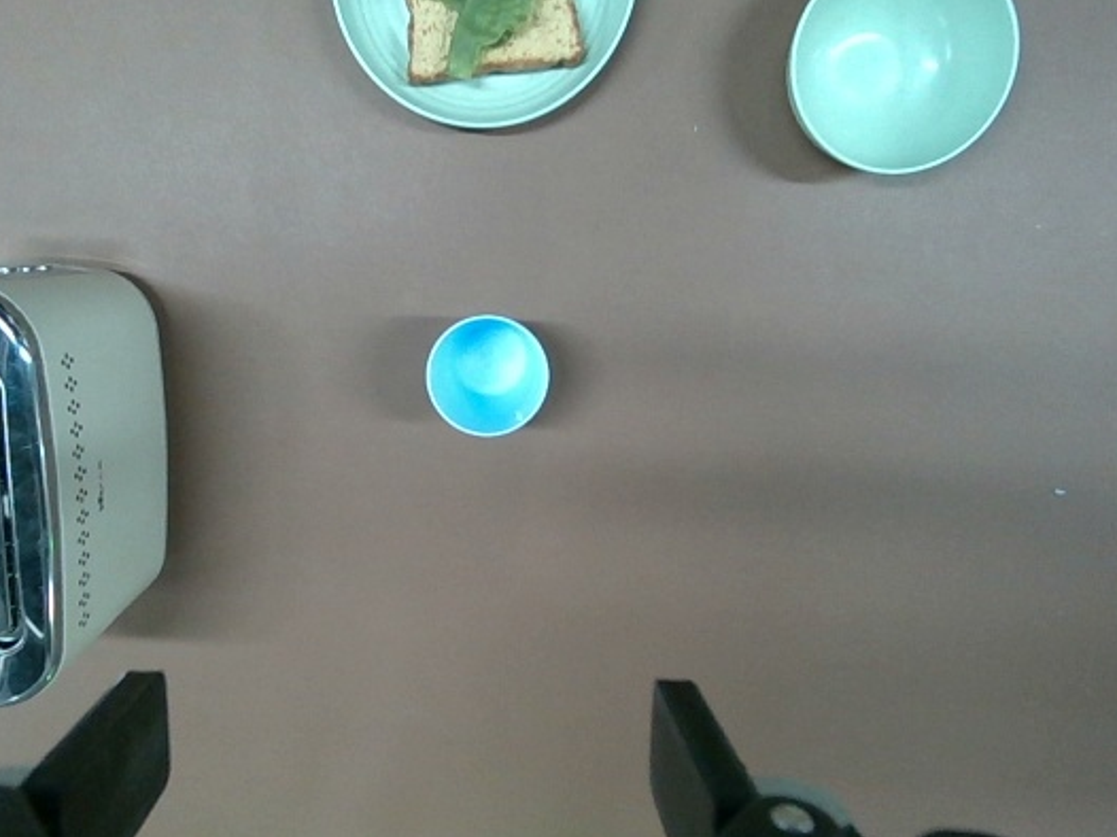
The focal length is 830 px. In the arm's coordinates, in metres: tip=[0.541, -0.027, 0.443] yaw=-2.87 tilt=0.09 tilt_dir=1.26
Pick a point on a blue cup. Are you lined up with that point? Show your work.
Blue cup: pixel (487, 366)
Where the gripper would land: (479, 401)
Offset right in the image ≈ 0.005 m
Offset up in the image ≈ 0.023 m
Image right, in the arm's axes = (cos(yaw), sin(yaw)) = (cos(-2.87), sin(-2.87)) = (-0.963, -0.268)
Image up, in the arm's axes = (-sin(yaw), cos(yaw)) = (0.268, -0.963)
Move = offset right × image right + offset up × image up = 0.005 × (-0.963, -0.268) + 0.023 × (0.268, -0.963) = (0.001, -0.023) m
New position = tip + move = (0.541, -0.027) + (0.001, -0.023) = (0.542, -0.050) m
Length of the move = √(0.001² + (-0.023)²) = 0.023 m
Lined up (within 0.02 m)? 0.023 ≥ 0.02, so no
